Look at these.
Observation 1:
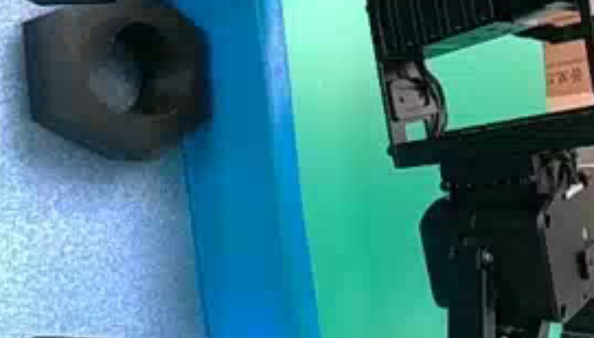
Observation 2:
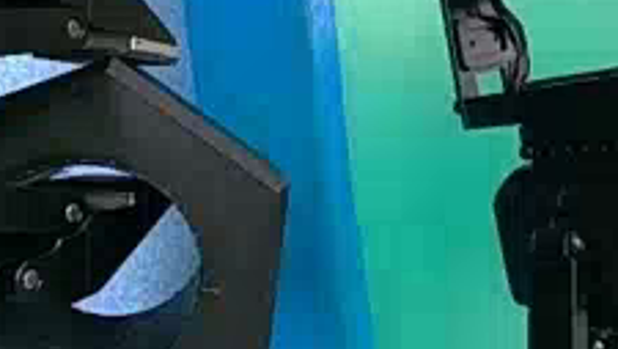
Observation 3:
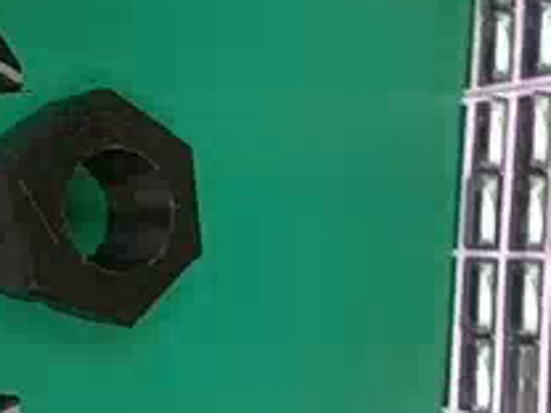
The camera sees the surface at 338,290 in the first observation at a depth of 45 centimetres.
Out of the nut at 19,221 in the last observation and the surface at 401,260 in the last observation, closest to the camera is the nut at 19,221 in the last observation.
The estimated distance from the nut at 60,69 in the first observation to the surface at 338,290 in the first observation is 30 centimetres.
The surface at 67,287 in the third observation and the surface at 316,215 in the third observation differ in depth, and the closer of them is the surface at 67,287 in the third observation.
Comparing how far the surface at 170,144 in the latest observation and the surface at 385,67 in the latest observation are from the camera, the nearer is the surface at 170,144 in the latest observation.
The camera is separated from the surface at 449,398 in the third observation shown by 57 centimetres.
